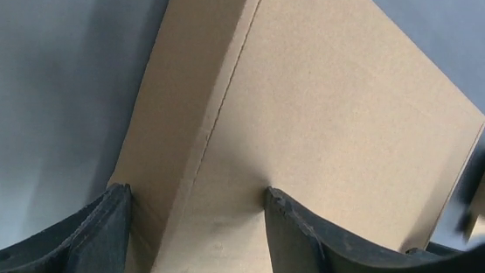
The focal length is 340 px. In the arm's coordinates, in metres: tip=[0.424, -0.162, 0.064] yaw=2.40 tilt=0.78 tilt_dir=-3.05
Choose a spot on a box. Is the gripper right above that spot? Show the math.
Box: pixel (282, 83)
Spot straight below the gripper: (199, 195)
Error right in the picture ≈ 0.026 m
Error up in the picture ≈ 0.048 m
Picture right, in the arm's axes = (cos(yaw), sin(yaw)) = (cos(2.40), sin(2.40)) = (-0.737, 0.675)
Picture up, in the arm's axes = (-sin(yaw), cos(yaw)) = (-0.675, -0.737)
Move = error right · picture right + error up · picture up = 0.026 · (-0.737, 0.675) + 0.048 · (-0.675, -0.737) = (-0.052, -0.018) m
Target = tip + move = (0.424, -0.162) + (-0.052, -0.018) = (0.372, -0.180) m
Length of the move = √((-0.052)² + (-0.018)²) = 0.055 m
Lined up (within 0.02 m)? 0.055 ≥ 0.02, so no
